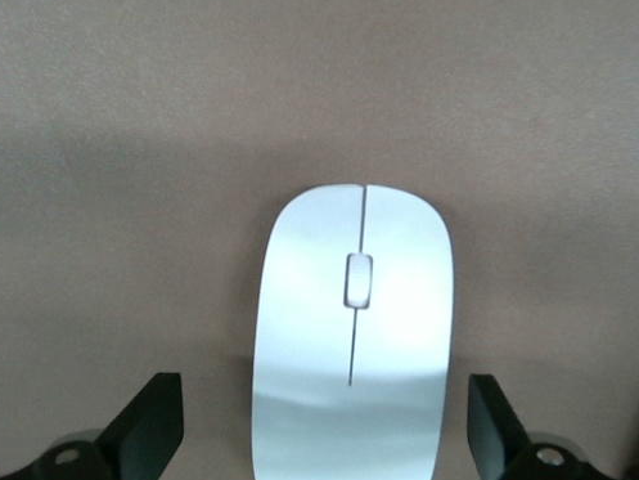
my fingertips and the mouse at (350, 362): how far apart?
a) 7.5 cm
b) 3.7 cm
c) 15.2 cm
b)
